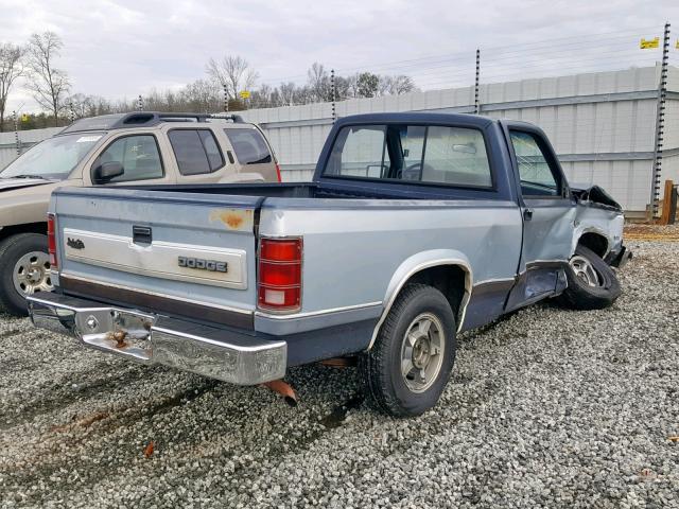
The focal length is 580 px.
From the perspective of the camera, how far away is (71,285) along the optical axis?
11.9 ft

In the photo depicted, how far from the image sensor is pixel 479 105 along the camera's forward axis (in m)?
12.4

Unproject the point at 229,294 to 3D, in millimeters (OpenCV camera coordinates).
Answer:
(-527, 191, 2793)

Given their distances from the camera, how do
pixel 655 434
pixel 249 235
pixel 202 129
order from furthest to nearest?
pixel 202 129 → pixel 655 434 → pixel 249 235

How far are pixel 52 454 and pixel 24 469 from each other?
17 cm

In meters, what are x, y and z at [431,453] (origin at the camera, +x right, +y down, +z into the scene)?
(0.50, 1.08, 3.16)

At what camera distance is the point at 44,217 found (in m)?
5.80

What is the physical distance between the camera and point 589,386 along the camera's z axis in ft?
13.3

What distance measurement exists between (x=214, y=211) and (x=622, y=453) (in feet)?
8.20

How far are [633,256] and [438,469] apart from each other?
272 inches

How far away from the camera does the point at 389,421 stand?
138 inches

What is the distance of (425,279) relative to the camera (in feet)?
12.0

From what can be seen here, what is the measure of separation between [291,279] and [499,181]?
6.91 ft

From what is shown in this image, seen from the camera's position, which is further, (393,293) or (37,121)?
(37,121)

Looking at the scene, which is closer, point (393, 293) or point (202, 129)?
point (393, 293)

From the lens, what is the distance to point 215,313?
9.36 ft

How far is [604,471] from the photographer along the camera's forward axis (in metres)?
2.98

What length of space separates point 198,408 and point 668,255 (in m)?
7.58

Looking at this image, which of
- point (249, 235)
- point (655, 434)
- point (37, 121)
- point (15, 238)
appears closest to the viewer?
point (249, 235)

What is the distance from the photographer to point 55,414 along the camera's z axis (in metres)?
3.66

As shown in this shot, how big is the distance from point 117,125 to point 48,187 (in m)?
1.16

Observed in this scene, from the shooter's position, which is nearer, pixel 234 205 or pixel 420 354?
pixel 234 205

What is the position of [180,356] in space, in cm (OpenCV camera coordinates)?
(-76, 49, 278)
